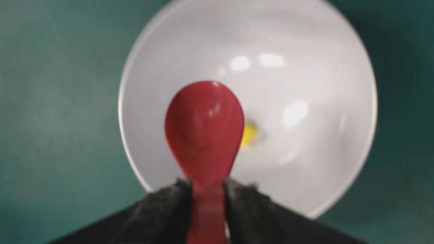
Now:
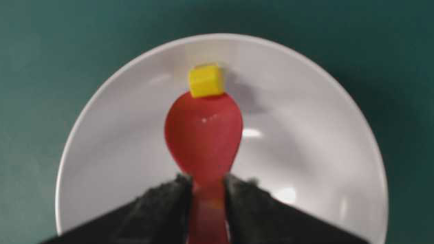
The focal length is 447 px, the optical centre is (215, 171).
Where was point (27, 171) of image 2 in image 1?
[87, 73]
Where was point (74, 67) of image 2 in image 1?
out of view
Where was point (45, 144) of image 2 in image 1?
[103, 50]
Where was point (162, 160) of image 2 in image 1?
[204, 68]
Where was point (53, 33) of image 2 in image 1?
out of view
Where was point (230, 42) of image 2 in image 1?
out of view
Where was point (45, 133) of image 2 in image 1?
[103, 40]
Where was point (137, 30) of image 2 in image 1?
out of view
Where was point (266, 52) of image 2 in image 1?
out of view
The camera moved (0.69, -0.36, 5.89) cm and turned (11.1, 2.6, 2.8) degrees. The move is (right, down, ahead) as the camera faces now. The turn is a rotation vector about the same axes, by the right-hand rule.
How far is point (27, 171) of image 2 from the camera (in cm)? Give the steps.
Match in image 1: (87, 73)
Lens distortion: small
With the camera's turn undone = (87, 73) rotated by (-11.1, -2.6, -2.8) degrees = (65, 167)
Disparity in x = 65 − 27 = 38 px
Pixels from centre = 65 − 215 = -150 px
Depth = (focal length × move right − pixels from centre × move ahead) / disparity = (447 × 0.69 − (-150) × 5.89) / 38 = (308.43 − (-883.5)) / 38 = 1191.93 / 38 = 31.4 cm
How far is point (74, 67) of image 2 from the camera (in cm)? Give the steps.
Match in image 1: out of view, so can't triangulate
Depth ≈ 30.6 cm
